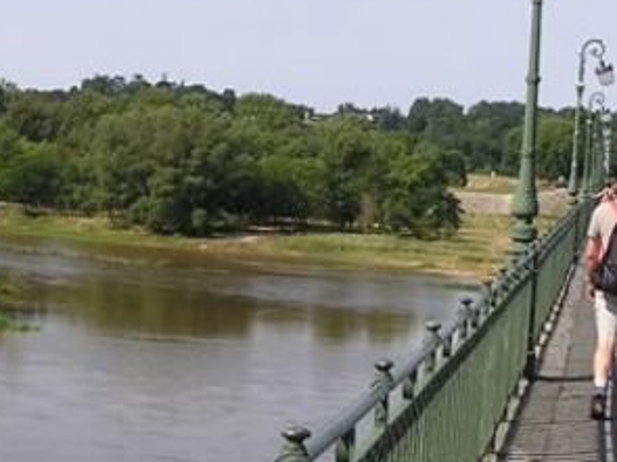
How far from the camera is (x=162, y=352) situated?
45.7 meters

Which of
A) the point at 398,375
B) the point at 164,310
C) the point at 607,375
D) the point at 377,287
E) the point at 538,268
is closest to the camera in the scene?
the point at 398,375

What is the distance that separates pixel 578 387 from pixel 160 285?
57.9 m

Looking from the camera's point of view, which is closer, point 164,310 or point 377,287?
point 164,310

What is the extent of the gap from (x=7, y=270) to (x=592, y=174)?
31280 millimetres

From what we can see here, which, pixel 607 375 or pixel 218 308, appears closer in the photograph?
pixel 607 375

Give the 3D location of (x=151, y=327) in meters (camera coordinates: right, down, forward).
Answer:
(-5.47, 3.37, 52.58)

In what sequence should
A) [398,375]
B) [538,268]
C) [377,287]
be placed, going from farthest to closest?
[377,287] > [538,268] > [398,375]

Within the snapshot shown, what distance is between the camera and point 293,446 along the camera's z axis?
10.9 ft

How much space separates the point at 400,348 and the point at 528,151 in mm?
33174

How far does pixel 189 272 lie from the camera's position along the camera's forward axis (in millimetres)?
77671

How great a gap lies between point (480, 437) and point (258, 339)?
42096 millimetres

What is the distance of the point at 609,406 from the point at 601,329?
0.95 m

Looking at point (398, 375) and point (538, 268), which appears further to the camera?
point (538, 268)

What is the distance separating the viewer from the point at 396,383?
4.74m

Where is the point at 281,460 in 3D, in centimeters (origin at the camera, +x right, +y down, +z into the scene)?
(-6, 51, 331)

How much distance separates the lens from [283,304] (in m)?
62.9

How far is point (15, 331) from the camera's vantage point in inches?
1981

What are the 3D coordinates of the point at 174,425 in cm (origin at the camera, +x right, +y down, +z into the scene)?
(-295, 432, 3324)

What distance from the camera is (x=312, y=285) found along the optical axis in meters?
73.6

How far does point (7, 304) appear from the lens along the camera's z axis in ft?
187

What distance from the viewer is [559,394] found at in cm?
1172

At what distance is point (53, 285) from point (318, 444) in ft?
208
